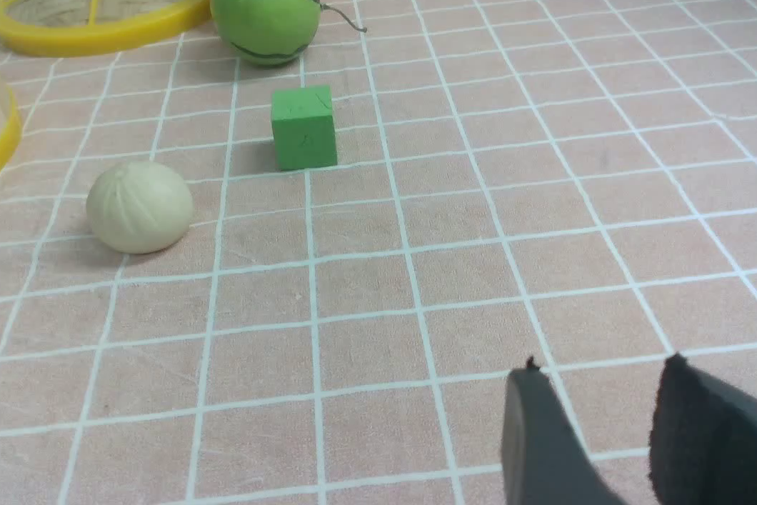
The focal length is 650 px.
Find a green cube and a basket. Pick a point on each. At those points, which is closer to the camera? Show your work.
Green cube: at (301, 106), depth: about 37.5 cm
Basket: at (51, 23), depth: about 54.8 cm
Compare the depths: 37.5 < 54.8
Closer: green cube
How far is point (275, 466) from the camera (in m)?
0.248
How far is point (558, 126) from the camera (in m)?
0.399
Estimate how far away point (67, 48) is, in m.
0.536
